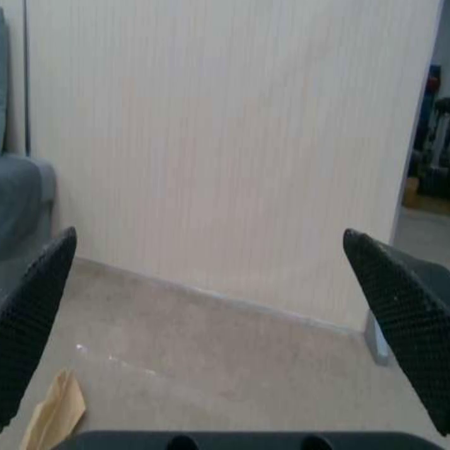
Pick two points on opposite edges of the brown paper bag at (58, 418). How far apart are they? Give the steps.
Real size ≈ 7.9 cm
Edge pixels: (37, 404), (72, 428)
Apparent size = √((72 - 37)² + (428 - 404)²) = 42 px
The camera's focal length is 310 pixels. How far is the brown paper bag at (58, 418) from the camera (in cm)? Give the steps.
Depth = focal length · real size / apparent size = 310 · 7.9 / 42 = 58.3 cm
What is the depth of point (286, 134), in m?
0.952
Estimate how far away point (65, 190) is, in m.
1.210
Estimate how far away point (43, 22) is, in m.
1.103
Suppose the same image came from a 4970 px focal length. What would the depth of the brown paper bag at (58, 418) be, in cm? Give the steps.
Depth = focal length · real size / apparent size = 4970 · 7.9 / 42 = 934.8 cm
